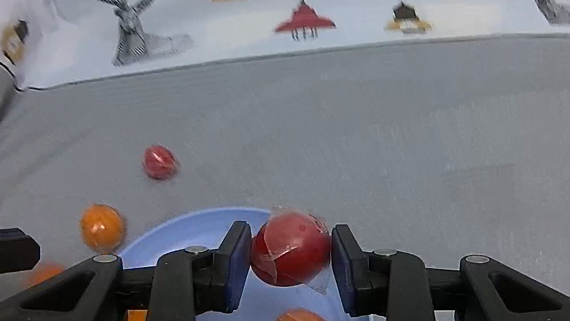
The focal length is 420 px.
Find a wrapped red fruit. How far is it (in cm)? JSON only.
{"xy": [291, 248], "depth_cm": 13.6}
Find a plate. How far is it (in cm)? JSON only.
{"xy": [184, 230], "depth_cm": 31.2}
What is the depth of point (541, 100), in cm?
39.1
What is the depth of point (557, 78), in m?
0.413
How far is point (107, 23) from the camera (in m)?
0.593
